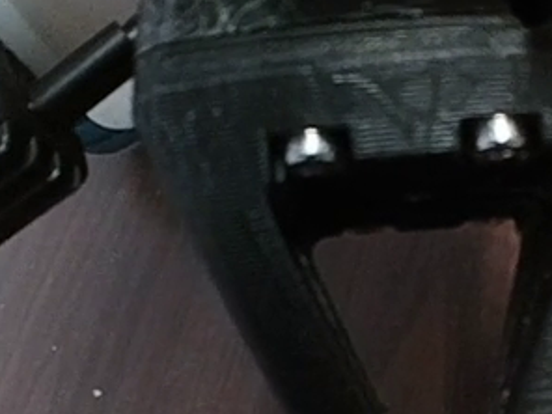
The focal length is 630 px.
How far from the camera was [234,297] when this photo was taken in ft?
0.234

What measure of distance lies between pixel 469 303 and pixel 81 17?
12.2 centimetres

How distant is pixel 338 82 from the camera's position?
0.067 metres

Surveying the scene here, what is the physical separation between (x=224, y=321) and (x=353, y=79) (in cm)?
16.6

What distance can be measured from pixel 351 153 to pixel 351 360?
24 millimetres

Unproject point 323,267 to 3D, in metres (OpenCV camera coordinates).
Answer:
(0.016, 0.020, 0.207)

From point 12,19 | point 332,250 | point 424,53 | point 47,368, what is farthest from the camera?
point 47,368

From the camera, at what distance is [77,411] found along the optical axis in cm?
24.5

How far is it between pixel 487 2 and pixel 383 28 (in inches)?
0.49

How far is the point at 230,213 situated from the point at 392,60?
0.024m

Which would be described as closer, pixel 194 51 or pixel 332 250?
pixel 194 51

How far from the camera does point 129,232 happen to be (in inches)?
11.92

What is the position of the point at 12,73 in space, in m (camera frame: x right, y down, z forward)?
(-0.042, -0.022, 0.094)

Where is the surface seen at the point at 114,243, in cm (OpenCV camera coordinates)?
(-8.0, 1.6, 30.5)

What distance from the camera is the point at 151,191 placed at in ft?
1.030

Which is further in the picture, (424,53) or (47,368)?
(47,368)

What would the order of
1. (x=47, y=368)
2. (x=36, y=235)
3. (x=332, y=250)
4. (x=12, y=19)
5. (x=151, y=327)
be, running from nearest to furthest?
(x=12, y=19)
(x=332, y=250)
(x=151, y=327)
(x=47, y=368)
(x=36, y=235)

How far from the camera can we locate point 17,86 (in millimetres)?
93

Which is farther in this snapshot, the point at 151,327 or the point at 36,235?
the point at 36,235

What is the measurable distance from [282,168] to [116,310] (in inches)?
8.46

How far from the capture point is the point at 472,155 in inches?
2.67

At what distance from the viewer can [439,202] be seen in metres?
0.084

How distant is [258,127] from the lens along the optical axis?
0.068m
